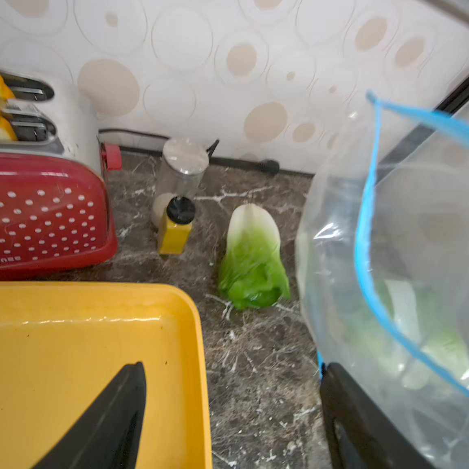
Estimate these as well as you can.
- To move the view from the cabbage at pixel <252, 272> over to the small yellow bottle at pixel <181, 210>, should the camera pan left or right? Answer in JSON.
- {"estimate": "left"}
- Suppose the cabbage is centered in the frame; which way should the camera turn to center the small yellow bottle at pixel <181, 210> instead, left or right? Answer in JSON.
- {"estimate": "left"}
